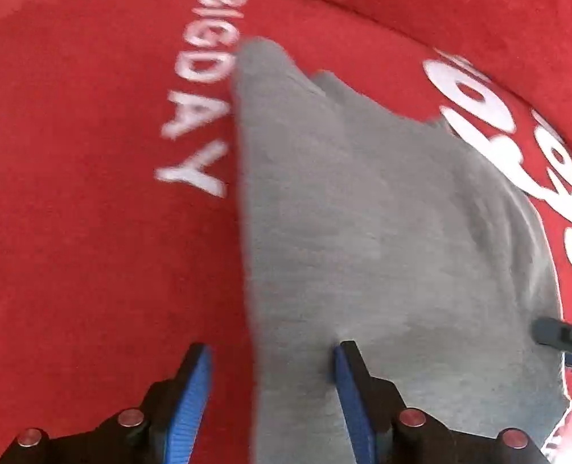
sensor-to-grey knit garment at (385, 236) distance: 15 centimetres.
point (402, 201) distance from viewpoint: 17 centimetres.
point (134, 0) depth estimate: 20 centimetres.
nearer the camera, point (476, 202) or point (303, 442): Point (303, 442).
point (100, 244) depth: 16 centimetres.
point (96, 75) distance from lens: 18 centimetres.
